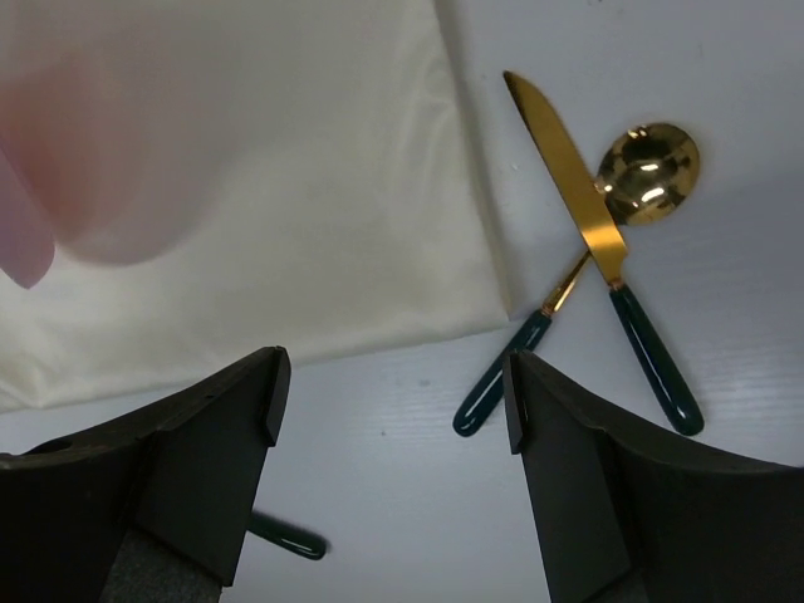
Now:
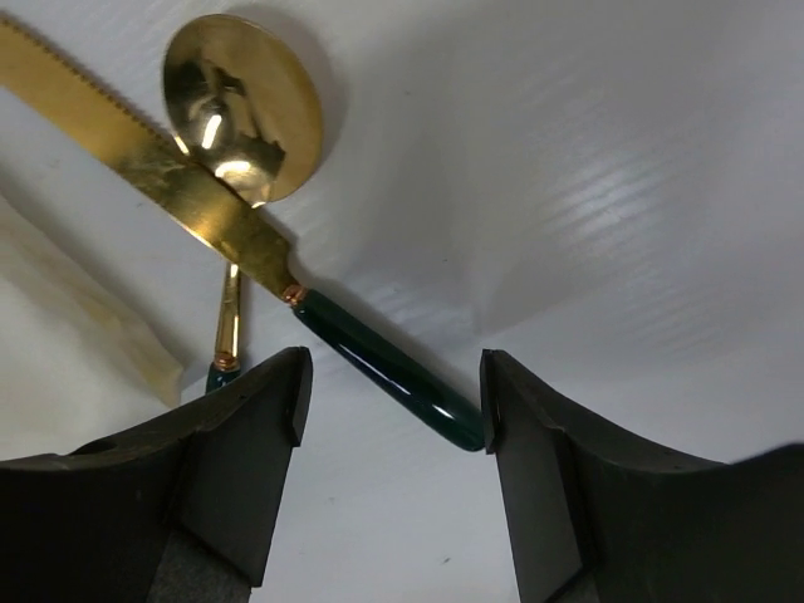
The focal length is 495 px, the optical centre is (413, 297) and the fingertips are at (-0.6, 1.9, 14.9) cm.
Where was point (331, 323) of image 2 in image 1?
[629, 308]
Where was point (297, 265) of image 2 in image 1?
[625, 267]
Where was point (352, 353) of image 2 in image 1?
[634, 332]
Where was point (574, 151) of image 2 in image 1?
out of view
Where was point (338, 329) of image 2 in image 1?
[631, 313]
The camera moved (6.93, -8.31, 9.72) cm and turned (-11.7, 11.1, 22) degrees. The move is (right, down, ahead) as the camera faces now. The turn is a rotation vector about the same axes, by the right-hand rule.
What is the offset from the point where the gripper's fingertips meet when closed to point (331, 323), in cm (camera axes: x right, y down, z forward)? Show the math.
Match in image 1: (629, 308)
Lens distortion: small
Corrected for the turn = (629, 308) rotated by (11.7, -11.1, -22) degrees = (499, 148)
Disparity in y = 148 - 323 = -175 px
Pixels from centre = 148 - 297 = -149 px
Depth = (focal length * move down - pixels from centre * move ahead) / disparity = (495 * (-8.31) - (-149) * 9.72) / (-175) = (-4113.45 - (-1448.28)) / (-175) = -2665.17 / (-175) = 15.2 cm
Right of the camera = (x - centre x) * depth / focal length = (331 - 413) * 15.2 / 495 = -2.5 cm
Down from the camera = (y - centre y) * depth / focal length = (323 - 297) * 15.2 / 495 = 0.8 cm
From the fingertips = (right, down, depth) - fingertips = (-2.5, 0.8, 15.2) - (-0.6, 1.9, 14.9) = (-1.9, -1.1, 0.3) cm
Would closing now pinch that exact spot? maybe
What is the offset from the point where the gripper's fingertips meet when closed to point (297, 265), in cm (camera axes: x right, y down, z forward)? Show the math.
Match in image 1: (625, 267)
Lens distortion: small
Corrected for the turn = (625, 267) rotated by (11.7, -11.1, -22) degrees = (483, 110)
Disparity in x = 483 - 297 = 186 px
Pixels from centre = 483 - 413 = 70 px
Depth = (focal length * move right - pixels from centre * move ahead) / disparity = (495 * 6.93 - 70 * 9.72) / 186 = (3430.35 - 680.4) / 186 = 2749.95 / 186 = 14.8 cm
Right of the camera = (x - centre x) * depth / focal length = (297 - 413) * 14.8 / 495 = -3.5 cm
Down from the camera = (y - centre y) * depth / focal length = (265 - 297) * 14.8 / 495 = -1.0 cm
From the fingertips = (right, down, depth) - fingertips = (-3.5, -1.0, 14.8) - (-0.6, 1.9, 14.9) = (-2.9, -2.9, -0.1) cm
Would closing now pinch that exact spot? no
